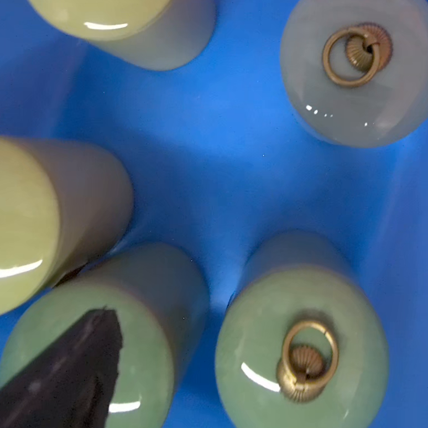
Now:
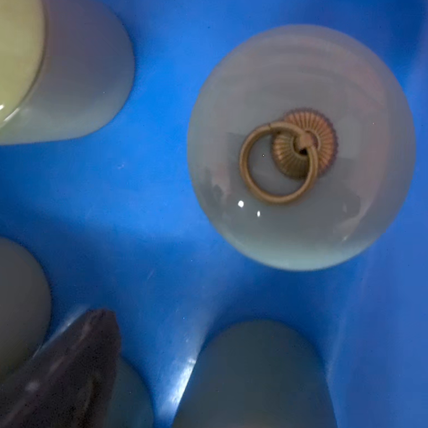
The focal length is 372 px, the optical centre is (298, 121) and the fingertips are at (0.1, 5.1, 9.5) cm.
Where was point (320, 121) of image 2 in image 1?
[381, 32]
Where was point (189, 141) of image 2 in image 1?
[283, 46]
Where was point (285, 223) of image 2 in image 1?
[352, 102]
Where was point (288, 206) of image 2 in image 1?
[355, 89]
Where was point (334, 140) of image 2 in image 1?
[390, 46]
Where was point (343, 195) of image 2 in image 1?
[394, 86]
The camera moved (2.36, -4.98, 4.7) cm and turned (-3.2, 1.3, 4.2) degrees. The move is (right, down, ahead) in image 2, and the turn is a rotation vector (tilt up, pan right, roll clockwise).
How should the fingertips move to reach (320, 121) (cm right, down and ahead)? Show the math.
Same point in image 1: (381, 32)
Lens distortion: small, but non-square pixels can throw off triangulation
Depth by eye ~ 11.8 cm
Right of the camera = (x - centre x) * depth / focal length = (320 - 298) * 11.8 / 372 = 0.7 cm
Down from the camera = (y - centre y) * depth / focal length = (121 - 121) * 11.8 / 372 = 0.0 cm
From the fingertips = (right, down, depth) - fingertips = (0.7, 0.0, 11.8) - (0.1, 5.1, 9.5) = (0.6, -5.1, 2.3) cm
Is that point where the fingertips would close? no
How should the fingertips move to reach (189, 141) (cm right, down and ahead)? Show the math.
Same point in image 1: (283, 46)
Lens distortion: small
Without the rotation = (283, 46) rotated by (3.2, -1.3, -4.2) degrees = (268, 26)
Shift in y = 26 - 141 = -115 px
Pixels from centre = 26 - 121 = -95 px
Depth = (focal length * move down - pixels from centre * move ahead) / shift = (372 * (-4.98) - (-95) * 4.7) / (-115) = (-1852.56 - (-446.5)) / (-115) = -1406.06 / (-115) = 12.2 cm
Right of the camera = (x - centre x) * depth / focal length = (189 - 298) * 12.2 / 372 = -3.6 cm
Down from the camera = (y - centre y) * depth / focal length = (141 - 121) * 12.2 / 372 = 0.7 cm
From the fingertips = (right, down, depth) - fingertips = (-3.6, 0.7, 12.2) - (0.1, 5.1, 9.5) = (-3.7, -4.4, 2.7) cm
Is that point where the fingertips would close? no
